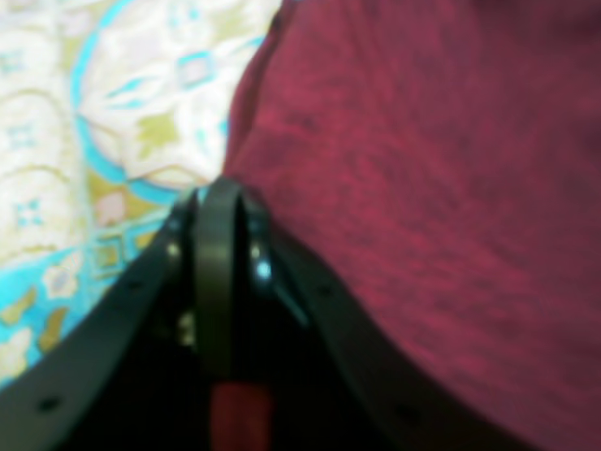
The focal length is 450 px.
Let me know the depth of point 526,199. Give it in cm.
13
Point 539,185 is how far from point 89,127? Give it in cm.
14
Does the gap between the lens and point 565,444 exceed 20 centimetres?
no
Estimate the real-world distance between point 526,199 and point 407,181. Give it in cm.
3
For this image, determine the depth of point 539,185. Give it in cm.
13
